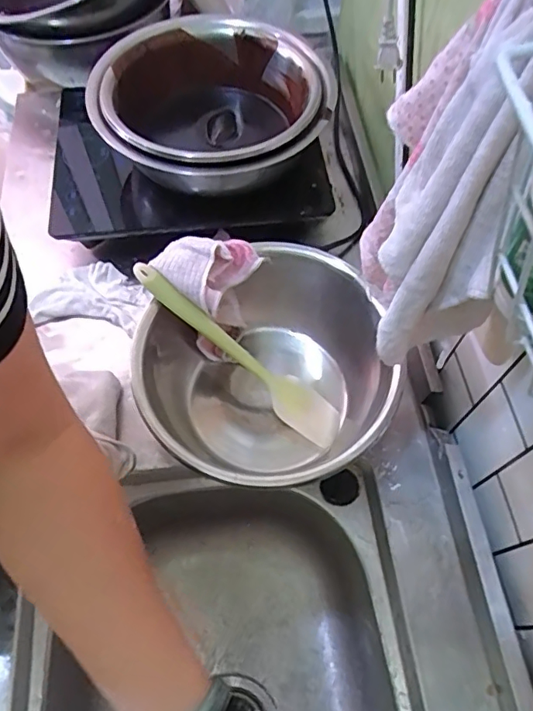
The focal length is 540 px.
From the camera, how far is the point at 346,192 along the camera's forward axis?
2.490 ft

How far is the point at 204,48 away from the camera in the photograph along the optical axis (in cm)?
68.7

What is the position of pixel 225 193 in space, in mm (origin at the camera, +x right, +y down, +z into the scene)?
(-50, -198, 659)

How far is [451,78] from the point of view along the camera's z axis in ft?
1.049

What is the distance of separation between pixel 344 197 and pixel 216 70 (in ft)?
0.762

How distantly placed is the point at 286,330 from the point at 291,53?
337 millimetres

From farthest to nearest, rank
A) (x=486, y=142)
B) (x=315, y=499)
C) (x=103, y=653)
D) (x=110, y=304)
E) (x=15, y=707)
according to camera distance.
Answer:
(x=110, y=304)
(x=315, y=499)
(x=15, y=707)
(x=103, y=653)
(x=486, y=142)

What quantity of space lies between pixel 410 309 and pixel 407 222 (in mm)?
63

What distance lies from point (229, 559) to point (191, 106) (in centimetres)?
57.2

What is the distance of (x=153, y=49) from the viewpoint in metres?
0.662

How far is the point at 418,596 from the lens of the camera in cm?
51.5

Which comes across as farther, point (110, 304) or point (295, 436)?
point (110, 304)

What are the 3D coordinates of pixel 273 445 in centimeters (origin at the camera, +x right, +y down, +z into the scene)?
(0.7, 9.8, 58.7)

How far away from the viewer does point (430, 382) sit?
58.2cm

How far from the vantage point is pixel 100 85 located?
0.621m

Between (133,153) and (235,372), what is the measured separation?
266 millimetres

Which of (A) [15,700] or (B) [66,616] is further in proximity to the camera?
(A) [15,700]

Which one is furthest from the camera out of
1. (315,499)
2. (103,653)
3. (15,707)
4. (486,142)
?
(315,499)

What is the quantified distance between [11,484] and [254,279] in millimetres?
336

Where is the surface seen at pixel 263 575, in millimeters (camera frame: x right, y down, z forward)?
(-3, 275, 672)

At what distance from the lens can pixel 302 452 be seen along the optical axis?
22.74 inches

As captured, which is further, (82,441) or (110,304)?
(110,304)

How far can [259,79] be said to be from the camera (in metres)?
0.695
